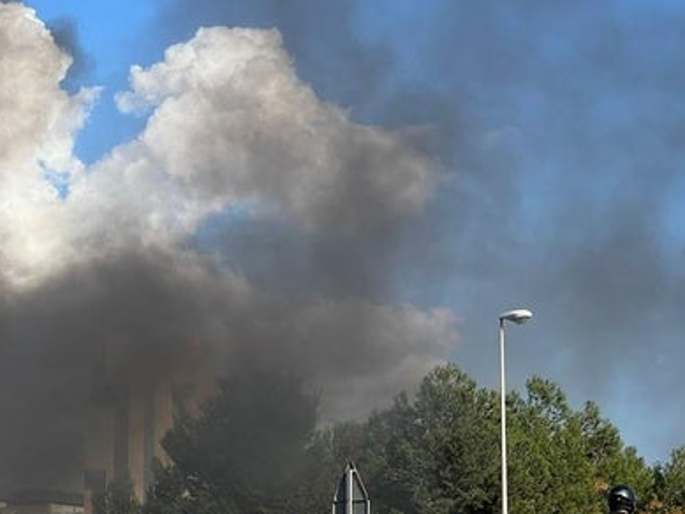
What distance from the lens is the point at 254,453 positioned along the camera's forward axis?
70.5m

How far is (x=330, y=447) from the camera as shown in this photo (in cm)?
7418

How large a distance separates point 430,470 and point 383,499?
3.52 m

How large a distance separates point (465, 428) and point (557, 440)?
8.66 m

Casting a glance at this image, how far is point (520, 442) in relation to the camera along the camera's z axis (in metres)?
69.0

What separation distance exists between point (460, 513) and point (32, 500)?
17.0 meters

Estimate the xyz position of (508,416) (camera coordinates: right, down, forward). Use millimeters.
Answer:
(7049, 6797, 73977)

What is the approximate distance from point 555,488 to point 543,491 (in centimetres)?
113

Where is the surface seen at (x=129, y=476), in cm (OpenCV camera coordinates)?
(-921, 948, 7454)

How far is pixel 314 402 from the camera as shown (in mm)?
68358

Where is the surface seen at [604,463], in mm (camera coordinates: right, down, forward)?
(11761, 9287, 77989)

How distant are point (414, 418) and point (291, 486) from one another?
243 inches

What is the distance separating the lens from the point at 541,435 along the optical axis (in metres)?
71.9

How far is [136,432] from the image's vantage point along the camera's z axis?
2626 inches

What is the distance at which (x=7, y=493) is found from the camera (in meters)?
57.5

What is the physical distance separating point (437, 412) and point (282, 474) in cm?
732

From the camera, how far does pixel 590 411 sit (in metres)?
80.2

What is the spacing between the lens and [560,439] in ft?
245
